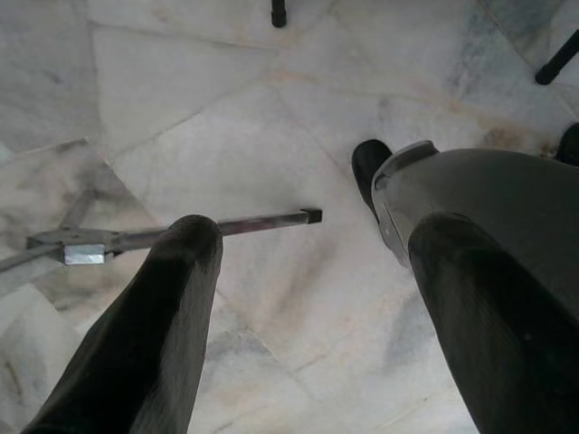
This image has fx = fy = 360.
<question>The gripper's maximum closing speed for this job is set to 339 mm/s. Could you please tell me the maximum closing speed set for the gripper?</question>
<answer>339 mm/s</answer>
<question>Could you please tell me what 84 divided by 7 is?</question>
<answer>84 divided by 7 is 12.</answer>
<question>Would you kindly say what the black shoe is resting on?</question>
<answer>The marble floor</answer>
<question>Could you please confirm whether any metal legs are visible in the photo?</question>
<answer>Yes, there is a metal leg with a dark tip on the left side.</answer>
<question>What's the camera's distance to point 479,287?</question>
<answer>Approximately 6.8 centimeters</answer>
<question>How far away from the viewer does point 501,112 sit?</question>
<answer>Approximately 55.6 centimeters</answer>
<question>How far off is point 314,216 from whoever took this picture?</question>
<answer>Approximately 60.2 centimeters</answer>
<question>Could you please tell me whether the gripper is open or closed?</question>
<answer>Open</answer>
